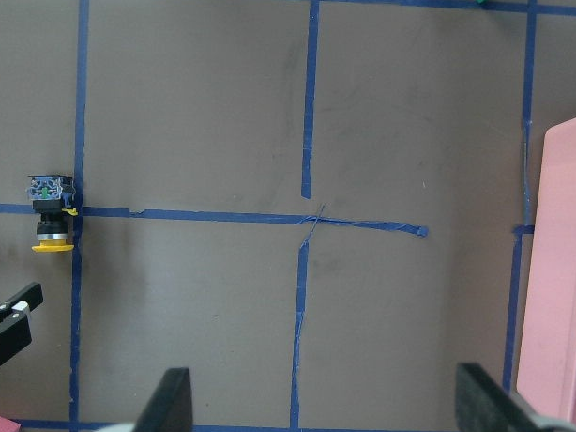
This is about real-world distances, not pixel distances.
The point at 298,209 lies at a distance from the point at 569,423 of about 0.32 m.
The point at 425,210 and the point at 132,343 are 0.35 m apart.
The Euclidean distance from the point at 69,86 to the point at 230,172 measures 0.19 m.
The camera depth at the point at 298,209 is 0.47 m.
